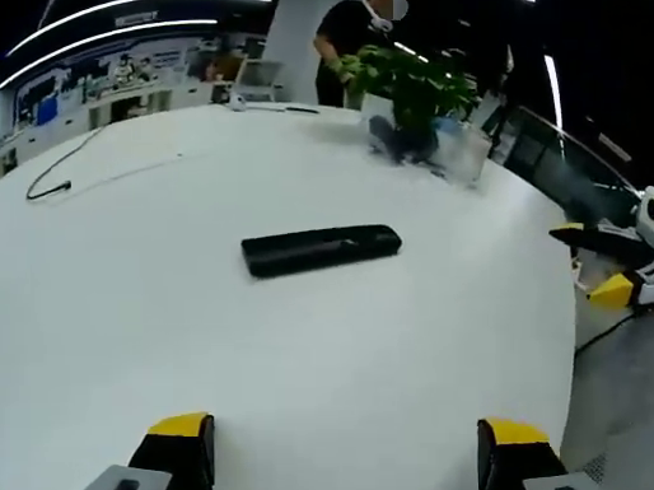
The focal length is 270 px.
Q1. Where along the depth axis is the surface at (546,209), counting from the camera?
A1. 77.7 cm

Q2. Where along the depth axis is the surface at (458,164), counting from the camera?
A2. 57.6 cm

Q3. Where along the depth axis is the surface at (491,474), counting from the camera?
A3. 4.8 cm

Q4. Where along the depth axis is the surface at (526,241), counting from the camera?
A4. 41.3 cm

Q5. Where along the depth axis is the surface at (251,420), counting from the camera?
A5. 11.7 cm

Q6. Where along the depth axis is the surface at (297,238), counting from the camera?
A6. 23.2 cm

